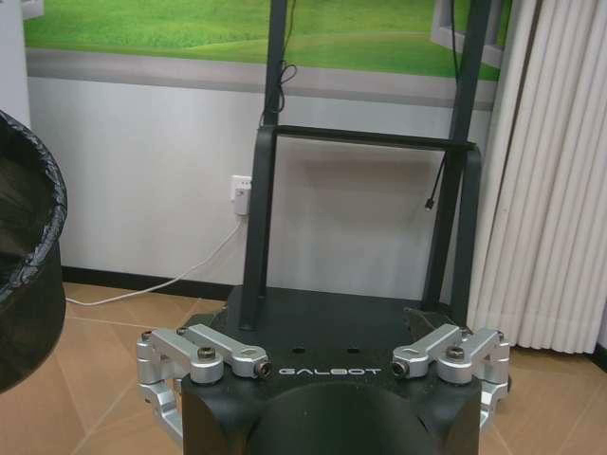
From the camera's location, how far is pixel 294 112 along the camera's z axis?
1.150 meters

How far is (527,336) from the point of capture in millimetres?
1081

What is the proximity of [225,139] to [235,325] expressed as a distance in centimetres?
58.4

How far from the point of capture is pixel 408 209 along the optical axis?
118.7 cm

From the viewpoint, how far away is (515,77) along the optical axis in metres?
0.956

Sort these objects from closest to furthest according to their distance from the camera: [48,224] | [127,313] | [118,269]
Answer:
[48,224]
[127,313]
[118,269]

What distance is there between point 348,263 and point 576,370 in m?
0.708

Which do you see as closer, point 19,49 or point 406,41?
point 19,49

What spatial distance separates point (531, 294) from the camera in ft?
3.477

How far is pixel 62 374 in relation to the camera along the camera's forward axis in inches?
33.07

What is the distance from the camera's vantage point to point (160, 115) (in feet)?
3.866

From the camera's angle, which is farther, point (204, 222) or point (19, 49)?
point (204, 222)

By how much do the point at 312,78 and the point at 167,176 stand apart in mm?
561

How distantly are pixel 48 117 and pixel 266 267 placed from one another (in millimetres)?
870

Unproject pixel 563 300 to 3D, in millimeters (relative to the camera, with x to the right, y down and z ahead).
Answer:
(755, 200, 1052)

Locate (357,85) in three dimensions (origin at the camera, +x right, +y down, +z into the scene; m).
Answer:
(0.175, -0.436, 1.119)

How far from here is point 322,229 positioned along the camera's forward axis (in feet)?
4.006
